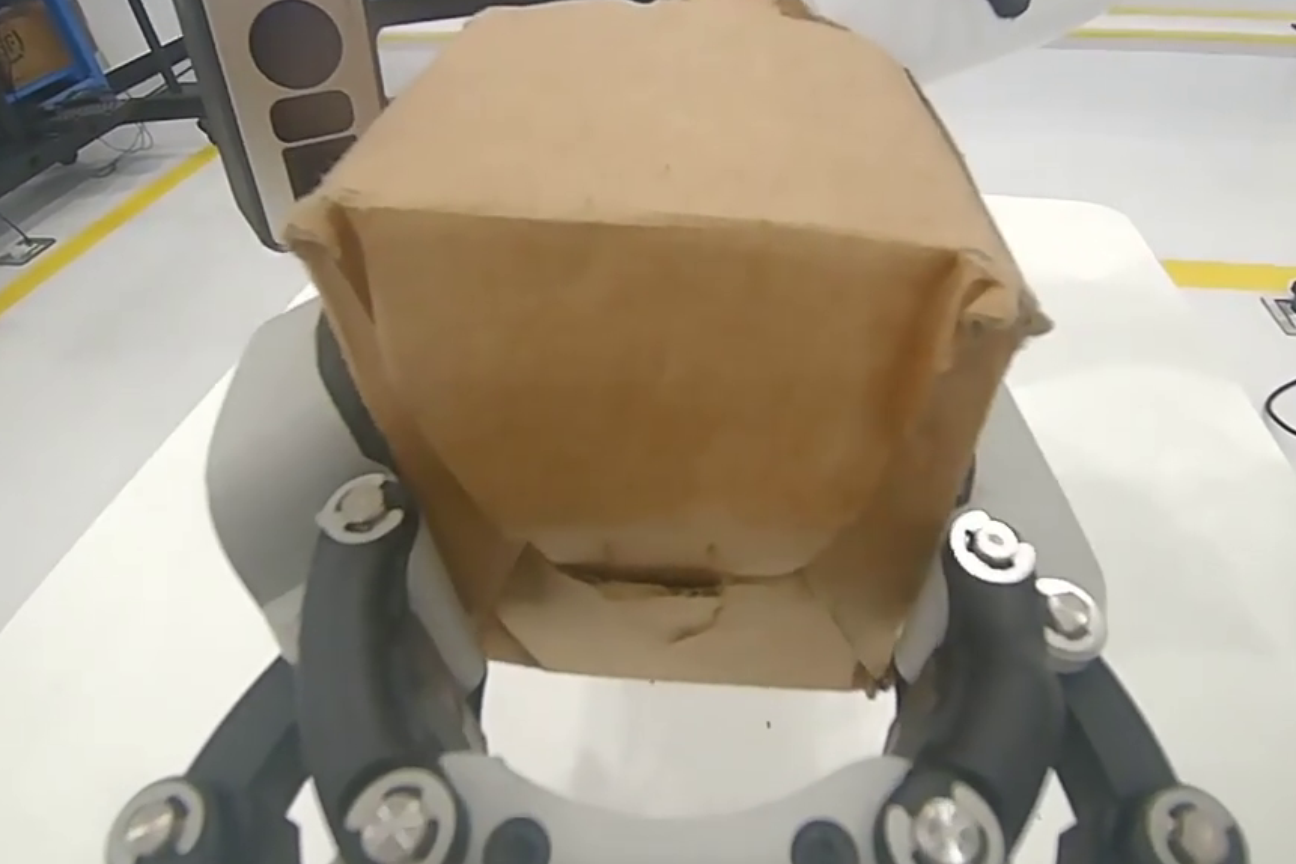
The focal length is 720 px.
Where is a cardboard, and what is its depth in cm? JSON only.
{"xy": [678, 304], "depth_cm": 7.5}
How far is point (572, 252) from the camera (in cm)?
7.1
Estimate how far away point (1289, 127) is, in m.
1.933
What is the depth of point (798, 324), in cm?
7.6
